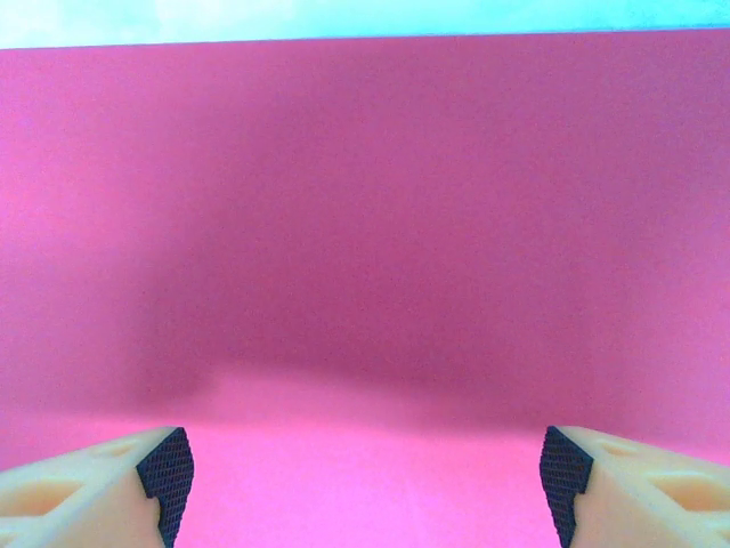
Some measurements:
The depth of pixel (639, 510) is 62 mm.
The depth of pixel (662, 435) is 108 mm.
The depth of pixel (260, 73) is 100 mm.
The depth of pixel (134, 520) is 73 mm.
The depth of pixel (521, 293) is 104 mm.
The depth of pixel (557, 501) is 88 mm.
